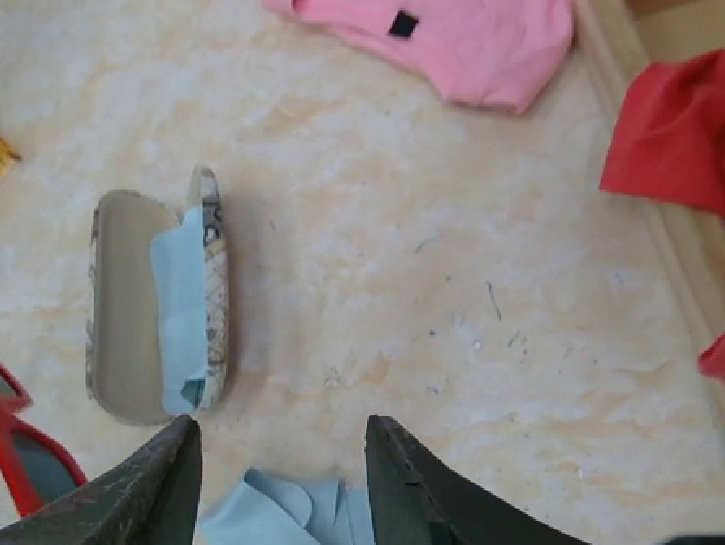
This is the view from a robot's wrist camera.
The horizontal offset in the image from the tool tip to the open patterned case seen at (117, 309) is 10.8 cm to the left.
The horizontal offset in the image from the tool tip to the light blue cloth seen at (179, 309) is 7.4 cm to the left.
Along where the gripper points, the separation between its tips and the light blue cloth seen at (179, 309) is 19.7 cm.
